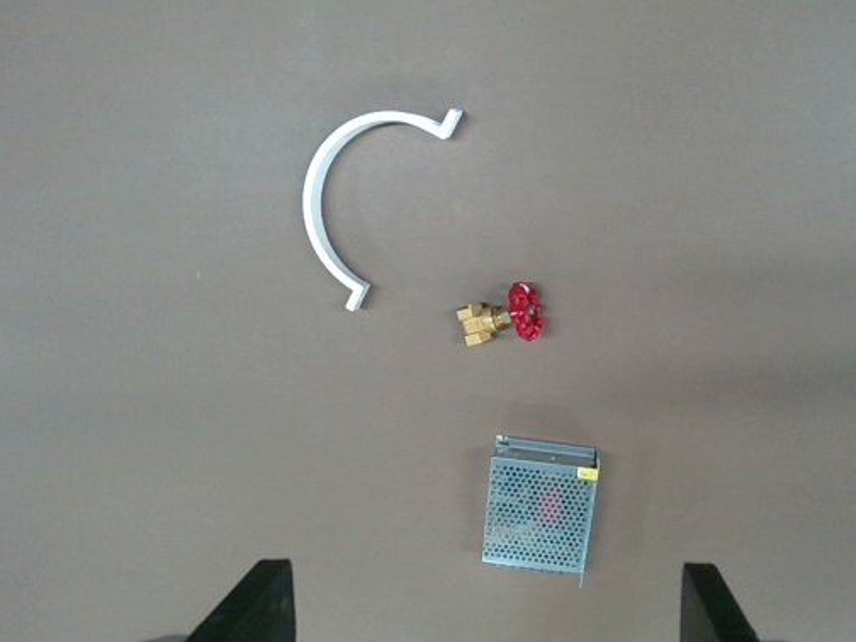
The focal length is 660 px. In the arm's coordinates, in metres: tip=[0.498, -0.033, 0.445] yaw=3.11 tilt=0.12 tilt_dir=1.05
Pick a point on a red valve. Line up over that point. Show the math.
Red valve: pixel (525, 308)
Spot straight below the gripper: (545, 321)
Gap right in the picture ≈ -0.016 m
Gap up in the picture ≈ 0.018 m
Picture right, in the arm's axes = (cos(yaw), sin(yaw)) = (cos(3.11), sin(3.11)) = (-1.000, 0.032)
Picture up, in the arm's axes = (-sin(yaw), cos(yaw)) = (-0.032, -1.000)
Move = gap right · picture right + gap up · picture up = -0.016 · (-1.000, 0.032) + 0.018 · (-0.032, -1.000) = (0.015, -0.019) m
Goal = tip + move = (0.498, -0.033) + (0.015, -0.019) = (0.513, -0.052) m
Distance to move = √(0.015² + (-0.019)²) = 0.024 m
Lined up before moving (within 0.02 m)? 0.024 ≥ 0.02, so no
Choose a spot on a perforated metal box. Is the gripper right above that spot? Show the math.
Perforated metal box: pixel (544, 483)
Spot straight below the gripper: (545, 321)
Gap right in the picture ≈ -0.003 m
Gap up in the picture ≈ -0.147 m
Picture right, in the arm's axes = (cos(yaw), sin(yaw)) = (cos(3.11), sin(3.11)) = (-1.000, 0.032)
Picture up, in the arm's axes = (-sin(yaw), cos(yaw)) = (-0.032, -1.000)
Move = gap right · picture right + gap up · picture up = -0.003 · (-1.000, 0.032) + (-0.147) · (-0.032, -1.000) = (0.008, 0.147) m
Goal = tip + move = (0.498, -0.033) + (0.008, 0.147) = (0.506, 0.114) m
Distance to move = √(0.008² + 0.147²) = 0.147 m
Lined up (within 0.02 m)? 0.147 ≥ 0.02, so no
